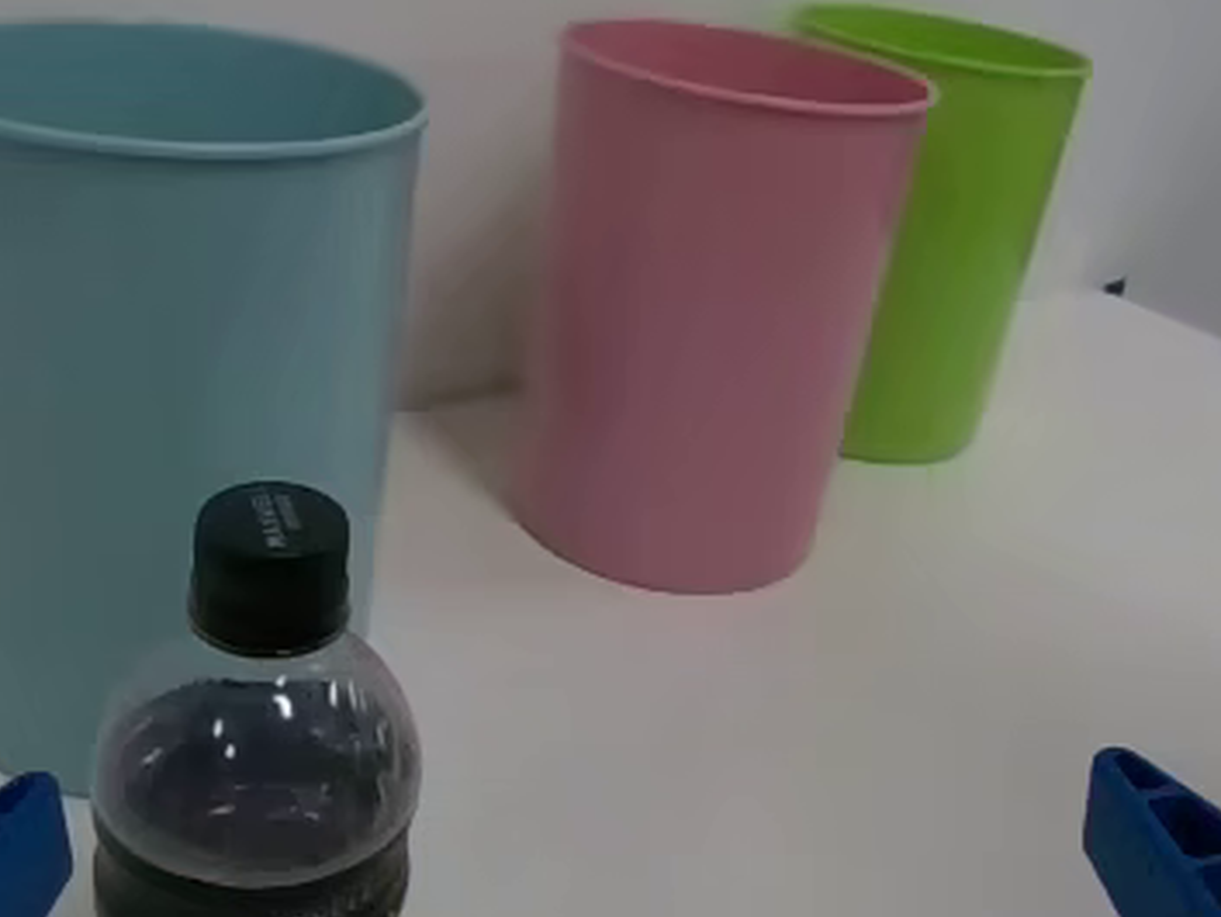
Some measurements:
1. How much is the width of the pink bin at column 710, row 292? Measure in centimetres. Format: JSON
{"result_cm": 14.3}
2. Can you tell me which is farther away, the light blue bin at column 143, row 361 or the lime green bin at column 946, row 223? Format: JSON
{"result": "lime green bin"}
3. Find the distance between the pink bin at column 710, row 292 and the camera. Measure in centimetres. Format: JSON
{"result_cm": 54.1}
